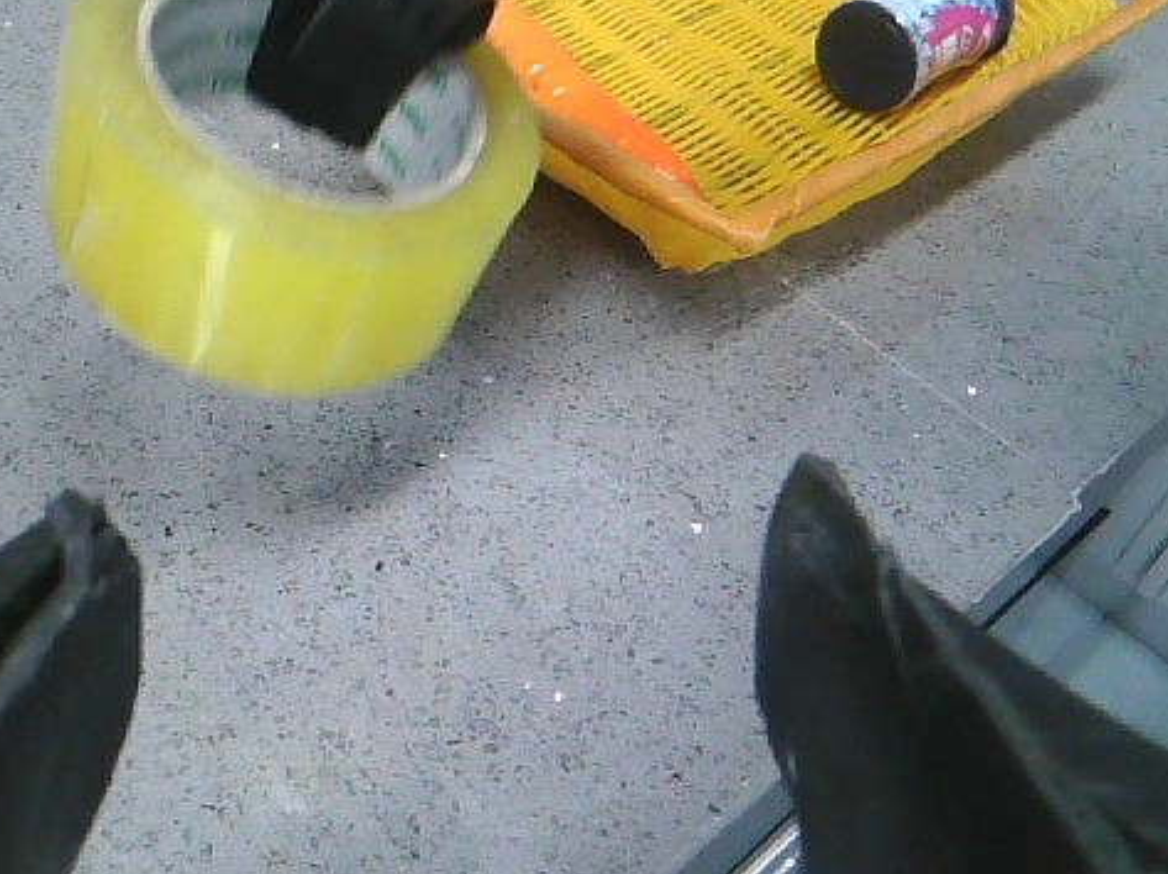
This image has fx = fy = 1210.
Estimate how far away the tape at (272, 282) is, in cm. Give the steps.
Physical size ~ 10.4 cm
Opposite edges: (60, 56), (475, 284)
Size in pixels = sqrt((475 - 60)**2 + (284 - 56)**2) = 474 px
Distance = focal length * physical size / size in pixels = 1210 * 10.4 / 474 = 26.5 cm
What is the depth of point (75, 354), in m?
0.40
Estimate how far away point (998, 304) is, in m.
0.44
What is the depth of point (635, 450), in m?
0.38
